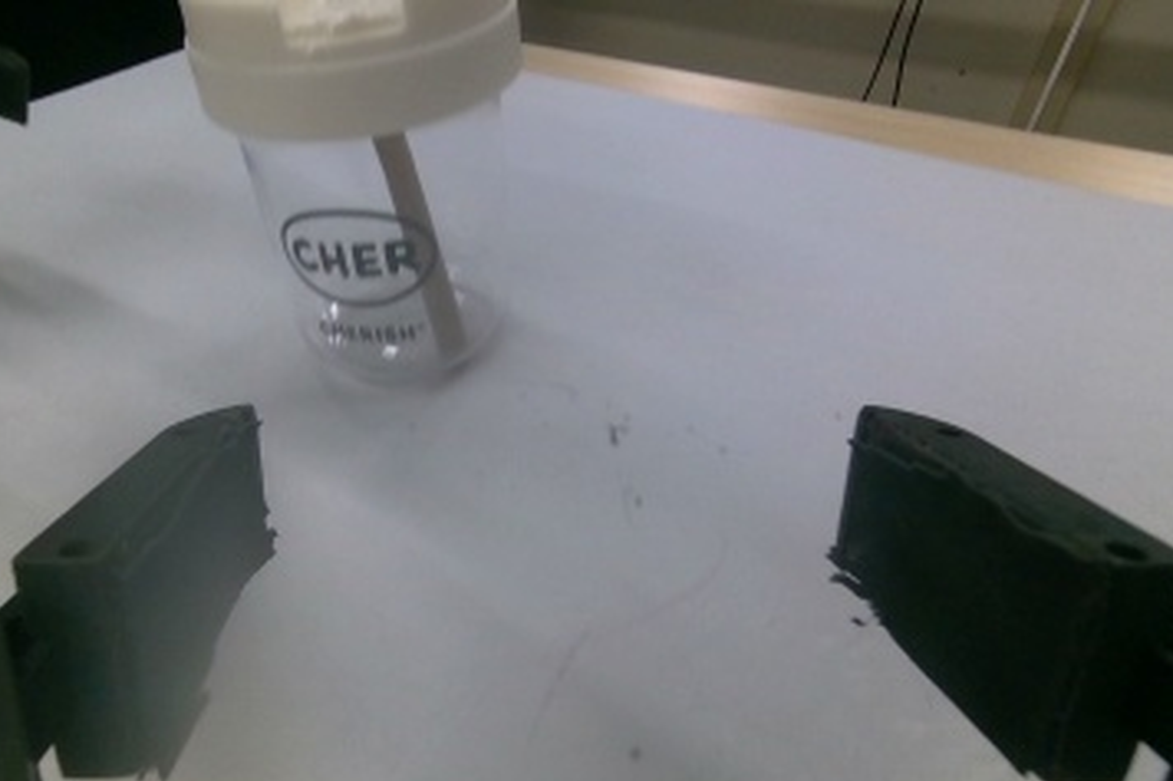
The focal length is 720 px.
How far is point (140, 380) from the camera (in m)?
0.239
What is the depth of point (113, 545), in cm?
6.5
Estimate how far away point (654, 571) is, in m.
0.170
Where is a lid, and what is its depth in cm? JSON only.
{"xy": [321, 70], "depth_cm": 15.2}
